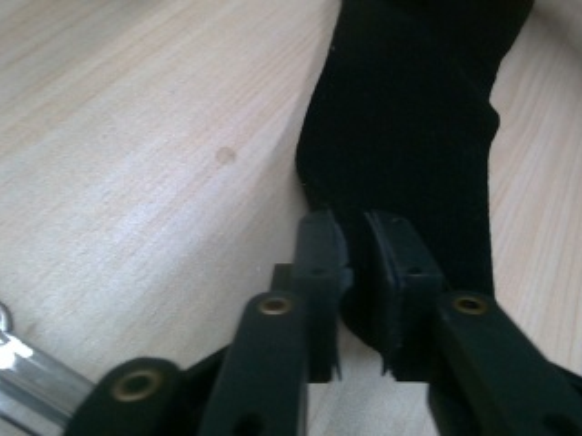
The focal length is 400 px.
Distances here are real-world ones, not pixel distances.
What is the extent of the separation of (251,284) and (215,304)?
1.1cm

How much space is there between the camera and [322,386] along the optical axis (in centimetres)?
10.8

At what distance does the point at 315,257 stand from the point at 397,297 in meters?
0.018

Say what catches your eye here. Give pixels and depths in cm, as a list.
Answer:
- sock (408, 117): 15.0 cm

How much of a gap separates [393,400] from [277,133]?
91 millimetres

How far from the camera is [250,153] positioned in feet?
0.414

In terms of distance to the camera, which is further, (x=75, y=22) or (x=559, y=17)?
(x=559, y=17)

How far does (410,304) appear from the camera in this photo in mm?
73

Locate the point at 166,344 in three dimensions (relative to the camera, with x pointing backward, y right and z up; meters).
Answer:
(-0.099, -0.031, -0.031)

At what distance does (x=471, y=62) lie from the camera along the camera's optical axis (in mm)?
182

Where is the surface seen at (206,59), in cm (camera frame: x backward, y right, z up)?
(-13.3, -2.8, 5.3)

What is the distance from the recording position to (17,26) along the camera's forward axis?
0.115 meters

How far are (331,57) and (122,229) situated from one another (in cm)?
9.7

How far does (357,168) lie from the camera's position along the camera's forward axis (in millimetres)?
125

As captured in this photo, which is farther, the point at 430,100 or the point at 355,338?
the point at 430,100

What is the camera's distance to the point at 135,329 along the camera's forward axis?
9.8 cm

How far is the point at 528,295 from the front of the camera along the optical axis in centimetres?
14.6

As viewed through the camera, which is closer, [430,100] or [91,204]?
[91,204]
